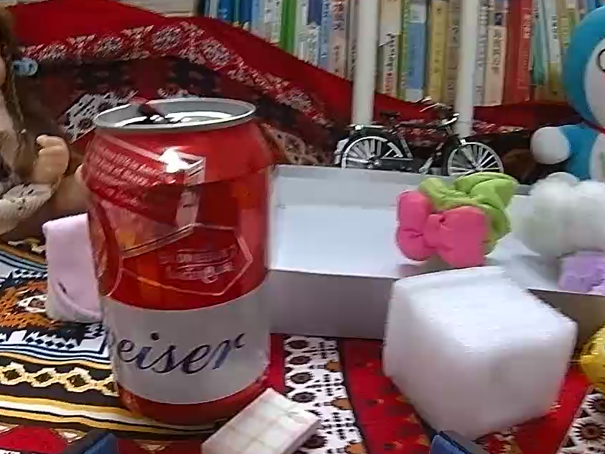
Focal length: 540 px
If a robot sorting these two by position mixed up its rule and ordered them right-to-left instead of left-to-right, which comes first, the small white segmented eraser-like block @ (259, 439) or the white foam cube @ (479, 346)?
=> the white foam cube
After exchanging the two side halves of this picture, would the left half contain the white foam cube @ (479, 346)?
=> yes
